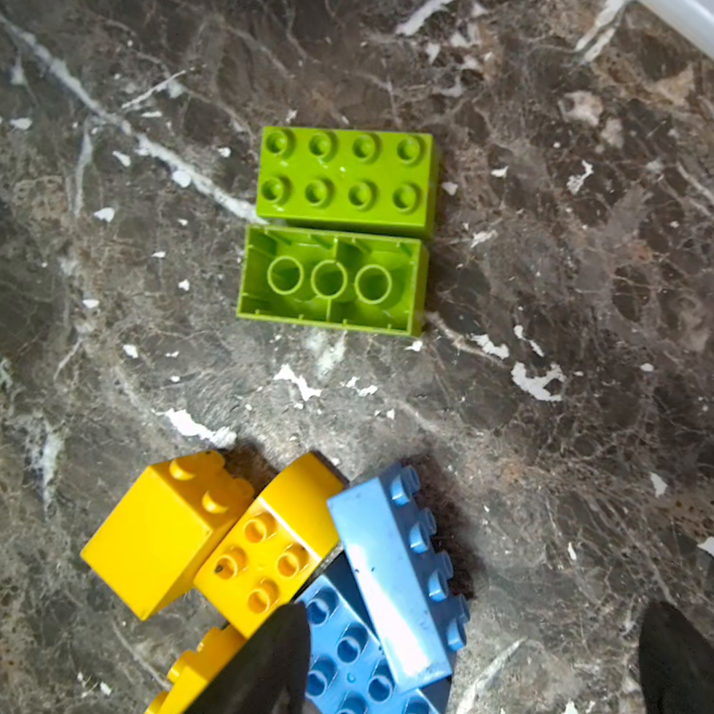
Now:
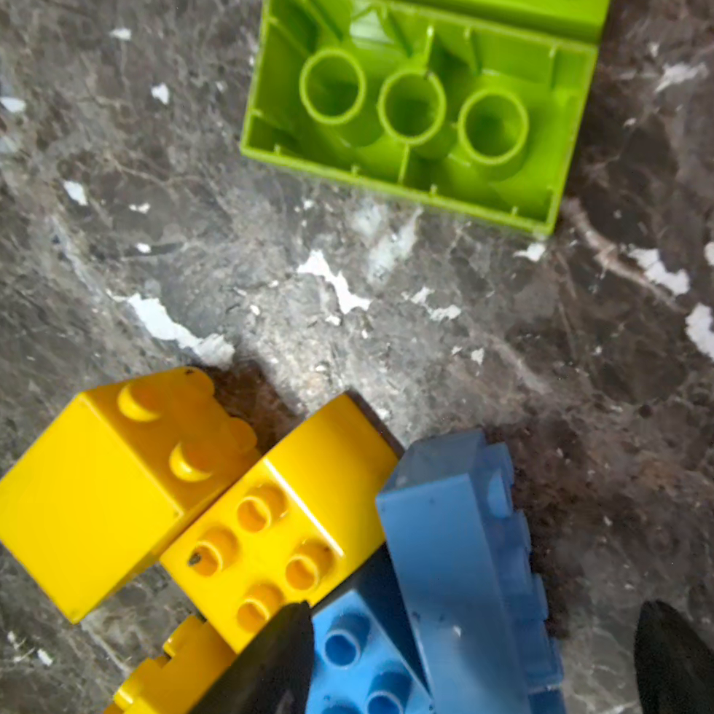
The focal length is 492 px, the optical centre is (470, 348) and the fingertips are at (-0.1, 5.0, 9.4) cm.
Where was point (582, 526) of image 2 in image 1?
[471, 515]
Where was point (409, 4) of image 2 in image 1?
[321, 230]
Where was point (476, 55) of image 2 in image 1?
[364, 246]
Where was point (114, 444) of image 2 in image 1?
[168, 494]
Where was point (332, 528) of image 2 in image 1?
[305, 537]
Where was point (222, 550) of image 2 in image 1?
[236, 559]
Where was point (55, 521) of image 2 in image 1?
[132, 551]
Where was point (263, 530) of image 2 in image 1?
[261, 540]
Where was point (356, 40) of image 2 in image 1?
[298, 246]
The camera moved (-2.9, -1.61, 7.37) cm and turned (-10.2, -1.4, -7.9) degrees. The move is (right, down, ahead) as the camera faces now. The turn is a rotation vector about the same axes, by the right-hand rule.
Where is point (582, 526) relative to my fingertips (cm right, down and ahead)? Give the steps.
Match in image 1: (471, 515)
Lens distortion: small
Without the rotation = (471, 515) rotated by (10.2, 1.4, 7.9) degrees = (467, 422)
Disparity in x = 467 − 582 = -115 px
Pixels from centre = 467 − 470 = -3 px
Depth = (focal length × move right − pixels from centre × move ahead) ÷ disparity = (492 × (-2.9) − (-3) × 7.37) ÷ (-115) = (-1426.8 − (-22.11)) ÷ (-115) = -1404.69 ÷ (-115) = 12.2 cm
Right of the camera ≈ 2.8 cm
Down from the camera ≈ 4.2 cm
From the fingertips = (right, down, depth) − fingertips = (2.8, 4.2, 12.2) − (-0.1, 5.0, 9.4) = (2.9, -0.8, 2.8) cm
Between the fingers? no
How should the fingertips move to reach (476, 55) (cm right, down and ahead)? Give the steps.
Match in image 1: (364, 246)
Lens distortion: small
Without the rotation = (364, 246) rotated by (10.2, 1.4, 7.9) degrees = (393, 137)
Disparity in x = 393 − 476 = -83 px
Pixels from centre = 393 − 470 = -77 px
Depth = (focal length × move right − pixels from centre × move ahead) ÷ disparity = (492 × (-2.9) − (-77) × 7.37) ÷ (-83) = (-1426.8 − (-567.49)) ÷ (-83) = -859.31 ÷ (-83) = 10.4 cm
Right of the camera ≈ 0.1 cm
Down from the camera ≈ -5.8 cm
From the fingertips = (right, down, depth) − fingertips = (0.1, -5.8, 10.4) − (-0.1, 5.0, 9.4) = (0.2, -10.8, 1.0) cm
Between the fingers? no
